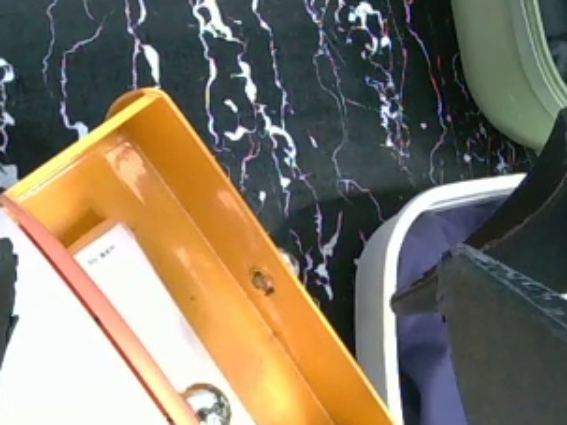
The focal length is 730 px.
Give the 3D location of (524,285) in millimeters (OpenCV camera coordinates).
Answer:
(38, 11, 120)

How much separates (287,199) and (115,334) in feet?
1.031

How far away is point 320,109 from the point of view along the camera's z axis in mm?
551

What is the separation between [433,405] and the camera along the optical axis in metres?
0.476

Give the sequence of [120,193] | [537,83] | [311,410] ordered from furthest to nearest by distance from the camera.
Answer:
1. [537,83]
2. [311,410]
3. [120,193]

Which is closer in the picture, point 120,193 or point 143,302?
point 143,302

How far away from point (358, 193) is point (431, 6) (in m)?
0.176

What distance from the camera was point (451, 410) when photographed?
0.480 meters

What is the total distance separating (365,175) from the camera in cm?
56.5

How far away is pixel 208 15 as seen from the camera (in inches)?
20.28

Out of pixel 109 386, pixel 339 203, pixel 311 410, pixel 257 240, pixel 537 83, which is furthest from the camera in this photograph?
pixel 339 203

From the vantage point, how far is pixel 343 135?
558 mm

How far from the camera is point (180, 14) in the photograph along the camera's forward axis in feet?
1.659

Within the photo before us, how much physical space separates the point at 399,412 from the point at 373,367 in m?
0.036

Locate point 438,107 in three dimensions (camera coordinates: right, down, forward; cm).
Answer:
(12.6, -8.6, 60.0)

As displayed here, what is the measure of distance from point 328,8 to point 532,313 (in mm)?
485

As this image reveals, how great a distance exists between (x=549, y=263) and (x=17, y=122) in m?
0.326

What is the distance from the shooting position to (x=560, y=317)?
0.105 m

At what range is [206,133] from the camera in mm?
509

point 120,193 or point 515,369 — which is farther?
point 120,193

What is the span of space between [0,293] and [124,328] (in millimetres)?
96

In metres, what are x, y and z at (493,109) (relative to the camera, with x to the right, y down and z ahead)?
(0.158, -0.079, 0.561)

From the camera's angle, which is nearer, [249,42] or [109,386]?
[109,386]
